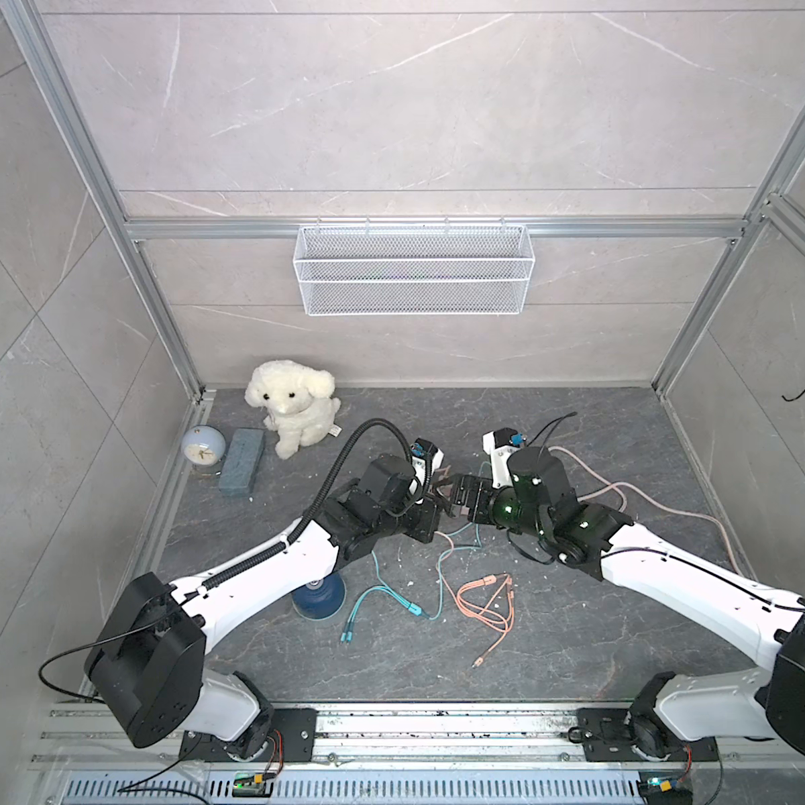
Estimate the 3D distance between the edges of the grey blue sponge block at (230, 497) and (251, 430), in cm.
16.1
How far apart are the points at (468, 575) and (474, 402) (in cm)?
44.5
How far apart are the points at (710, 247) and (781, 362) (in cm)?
27.1
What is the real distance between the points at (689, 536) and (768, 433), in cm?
24.4
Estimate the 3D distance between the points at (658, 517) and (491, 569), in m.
0.371
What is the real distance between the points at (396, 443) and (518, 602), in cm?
41.0
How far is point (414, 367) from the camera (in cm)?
122.7
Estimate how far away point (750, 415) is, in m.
0.976
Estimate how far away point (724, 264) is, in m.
0.992
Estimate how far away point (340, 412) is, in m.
1.160
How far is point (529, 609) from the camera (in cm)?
88.0
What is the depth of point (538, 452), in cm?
63.8
